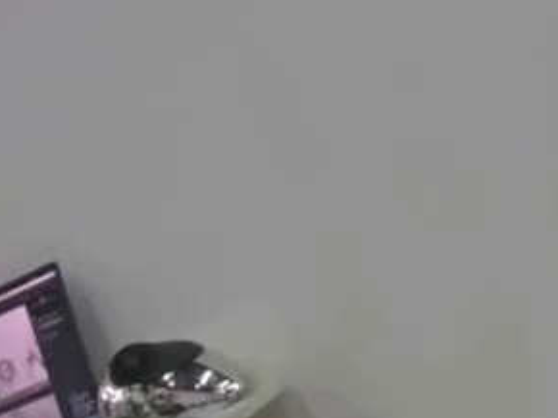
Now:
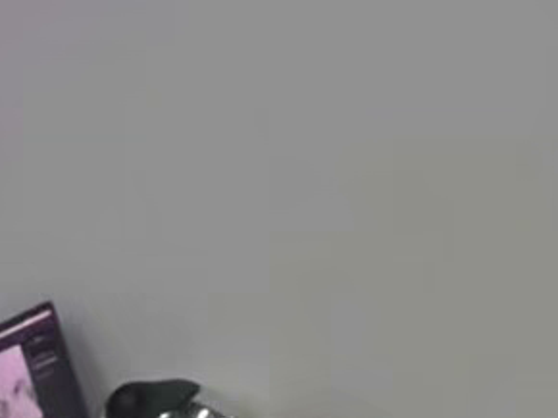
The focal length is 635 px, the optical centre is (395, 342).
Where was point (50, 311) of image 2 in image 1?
[55, 271]
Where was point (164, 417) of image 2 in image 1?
[167, 377]
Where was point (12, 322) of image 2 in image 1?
[17, 283]
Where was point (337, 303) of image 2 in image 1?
[341, 266]
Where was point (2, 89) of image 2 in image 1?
[6, 46]
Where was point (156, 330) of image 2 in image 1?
[160, 292]
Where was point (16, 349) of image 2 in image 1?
[21, 310]
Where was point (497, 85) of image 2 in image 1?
[505, 46]
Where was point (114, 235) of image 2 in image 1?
[118, 196]
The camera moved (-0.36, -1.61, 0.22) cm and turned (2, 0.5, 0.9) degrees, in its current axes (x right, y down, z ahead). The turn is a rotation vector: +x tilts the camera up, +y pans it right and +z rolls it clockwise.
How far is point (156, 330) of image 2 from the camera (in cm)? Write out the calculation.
Match in image 1: (160, 292)
Lens distortion: small
With the camera's turn undone = (160, 292) rotated by (-2, -0.5, -0.9) degrees = (154, 318)
Shift in y = 318 - 330 = -12 px
Pixels from centre = 318 - 342 = -24 px
Depth = (focal length * move down - pixels from centre * move ahead) / shift = (635 * (-1.61) - (-24) * 0.22) / (-12) = (-1022.35 - (-5.28)) / (-12) = -1017.07 / (-12) = 84.8 cm
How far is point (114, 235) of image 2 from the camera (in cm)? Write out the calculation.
Match in image 1: (118, 196)
Lens distortion: small
With the camera's turn undone = (118, 196) rotated by (-2, -0.5, -0.9) degrees = (111, 223)
Shift in y = 223 - 235 = -12 px
Pixels from centre = 223 - 342 = -119 px
Depth = (focal length * move down - pixels from centre * move ahead) / shift = (635 * (-1.61) - (-119) * 0.22) / (-12) = (-1022.35 - (-26.18)) / (-12) = -996.17 / (-12) = 83.0 cm
